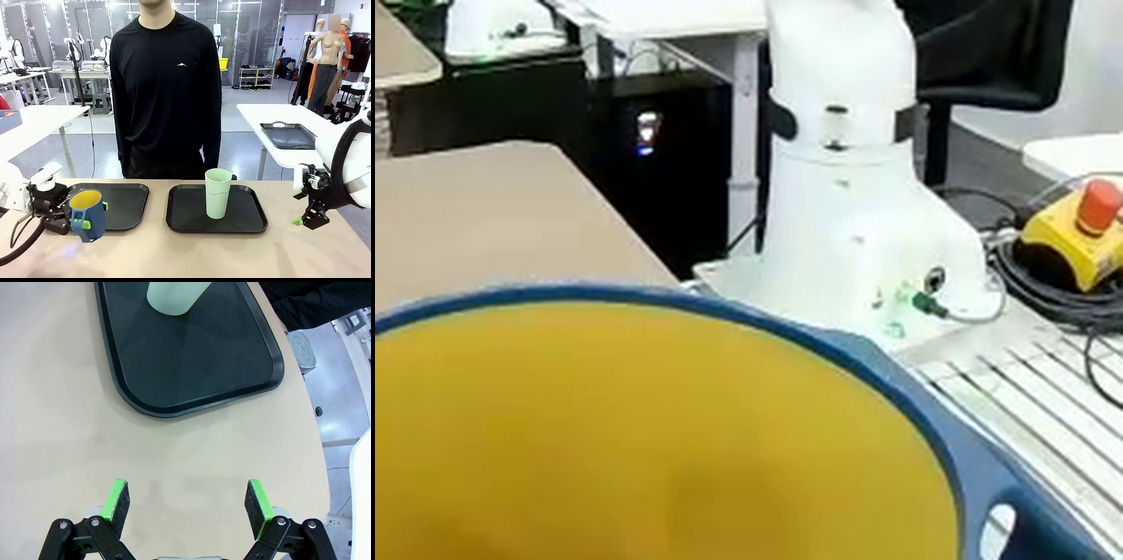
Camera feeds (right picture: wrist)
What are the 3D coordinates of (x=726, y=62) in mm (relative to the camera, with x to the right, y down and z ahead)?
(-35, -417, 2005)

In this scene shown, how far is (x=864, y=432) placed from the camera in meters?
0.117

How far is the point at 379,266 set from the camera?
0.652m

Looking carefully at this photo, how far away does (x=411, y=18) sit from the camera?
2.079 m

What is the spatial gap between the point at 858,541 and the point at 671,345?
3.2 cm

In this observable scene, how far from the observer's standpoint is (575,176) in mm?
811

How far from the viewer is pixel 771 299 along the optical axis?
85.1 cm

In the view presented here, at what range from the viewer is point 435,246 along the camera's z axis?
2.234 feet

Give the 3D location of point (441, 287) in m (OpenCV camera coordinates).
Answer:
(-0.186, 0.004, 0.624)

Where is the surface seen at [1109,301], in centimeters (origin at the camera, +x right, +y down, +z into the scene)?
(32.4, 1.7, 91.3)

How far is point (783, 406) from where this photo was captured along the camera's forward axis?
12.4cm

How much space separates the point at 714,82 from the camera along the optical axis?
8.930 ft

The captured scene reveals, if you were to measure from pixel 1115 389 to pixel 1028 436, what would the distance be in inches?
4.48

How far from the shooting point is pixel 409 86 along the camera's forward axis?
67.20 inches
